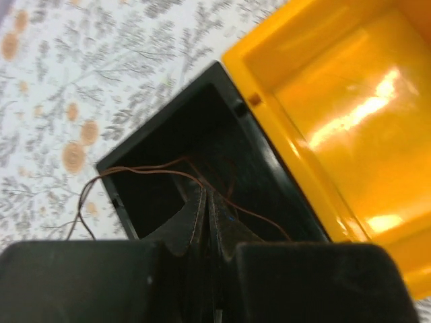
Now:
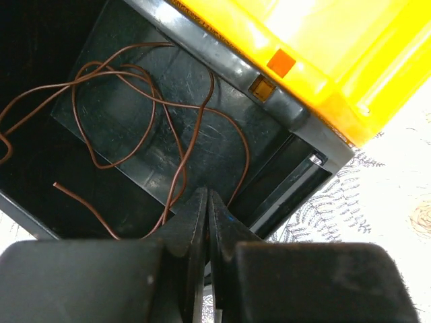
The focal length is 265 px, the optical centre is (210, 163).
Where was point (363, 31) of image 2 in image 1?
out of view
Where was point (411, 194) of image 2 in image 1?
out of view
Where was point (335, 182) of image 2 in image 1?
hidden
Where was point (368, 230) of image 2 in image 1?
out of view
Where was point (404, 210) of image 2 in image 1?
out of view
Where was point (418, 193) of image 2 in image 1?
out of view
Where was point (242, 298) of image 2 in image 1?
on the gripper
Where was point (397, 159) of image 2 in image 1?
out of view
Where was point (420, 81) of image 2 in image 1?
out of view
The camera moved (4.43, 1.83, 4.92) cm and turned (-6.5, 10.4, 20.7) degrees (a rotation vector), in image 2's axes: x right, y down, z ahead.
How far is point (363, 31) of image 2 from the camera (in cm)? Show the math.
In image 1: out of view, so can't triangulate
Depth by eye ≈ 13.9 cm
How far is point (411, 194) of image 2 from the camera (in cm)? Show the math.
In image 1: out of view, so can't triangulate
Depth by eye ≈ 16.0 cm
